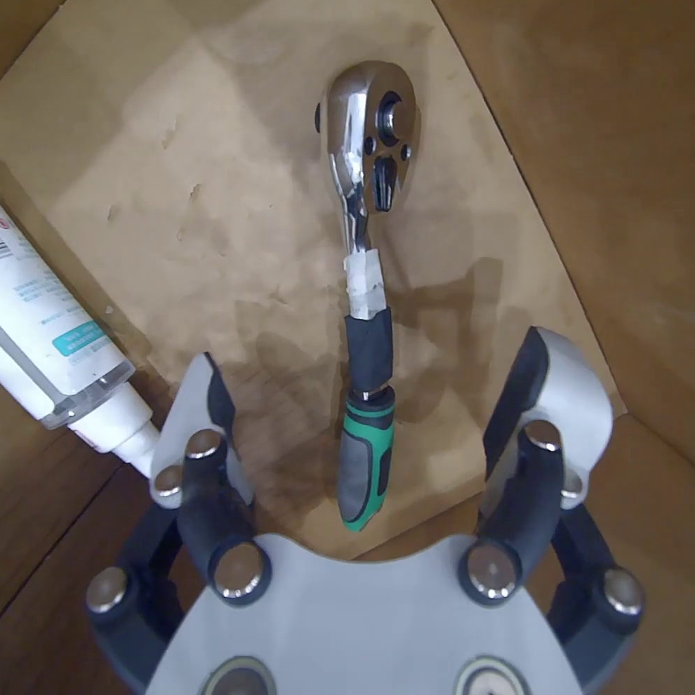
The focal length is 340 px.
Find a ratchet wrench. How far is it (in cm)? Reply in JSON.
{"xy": [367, 305], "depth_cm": 12.6}
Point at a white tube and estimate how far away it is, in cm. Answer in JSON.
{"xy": [27, 305], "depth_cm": 11.5}
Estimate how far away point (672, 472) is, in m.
0.149
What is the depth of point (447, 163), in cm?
13.3
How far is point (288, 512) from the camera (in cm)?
19.8
